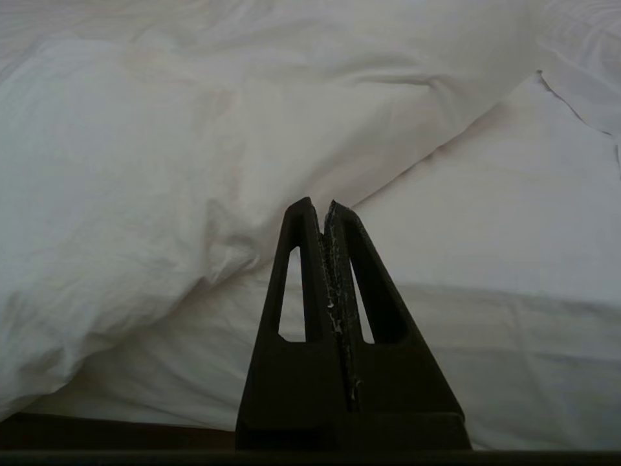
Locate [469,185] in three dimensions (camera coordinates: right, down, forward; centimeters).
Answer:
(15.6, -4.7, 41.5)

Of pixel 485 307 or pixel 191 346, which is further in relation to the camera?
pixel 191 346

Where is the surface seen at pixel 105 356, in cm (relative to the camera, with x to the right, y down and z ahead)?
(-20.0, 12.0, 39.6)

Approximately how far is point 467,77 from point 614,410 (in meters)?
0.334

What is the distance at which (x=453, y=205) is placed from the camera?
0.395 m

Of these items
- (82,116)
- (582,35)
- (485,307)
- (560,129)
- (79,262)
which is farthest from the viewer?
(582,35)

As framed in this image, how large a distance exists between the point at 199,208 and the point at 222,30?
0.928 feet

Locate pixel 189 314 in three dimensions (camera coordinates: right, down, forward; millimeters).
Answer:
(-108, 72, 365)

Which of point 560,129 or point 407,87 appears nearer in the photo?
point 407,87

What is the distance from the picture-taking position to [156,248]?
0.983 feet

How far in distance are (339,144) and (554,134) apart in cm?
30.9

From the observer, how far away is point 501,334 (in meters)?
0.356

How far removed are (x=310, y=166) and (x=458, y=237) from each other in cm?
14.8

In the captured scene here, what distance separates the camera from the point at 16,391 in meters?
0.305

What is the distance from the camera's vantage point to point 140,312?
0.305 metres

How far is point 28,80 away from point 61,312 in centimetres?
20.1

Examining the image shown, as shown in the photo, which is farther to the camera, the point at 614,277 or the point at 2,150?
the point at 614,277

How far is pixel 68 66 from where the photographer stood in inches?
13.76

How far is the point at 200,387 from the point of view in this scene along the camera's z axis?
41.1 centimetres

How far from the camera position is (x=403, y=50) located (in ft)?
1.247

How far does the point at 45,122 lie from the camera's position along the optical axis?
31.6 centimetres

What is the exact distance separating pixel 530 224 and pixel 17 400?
0.456 metres

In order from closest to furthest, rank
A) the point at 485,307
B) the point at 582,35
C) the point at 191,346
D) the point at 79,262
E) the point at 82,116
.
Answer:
the point at 79,262 < the point at 82,116 < the point at 485,307 < the point at 191,346 < the point at 582,35
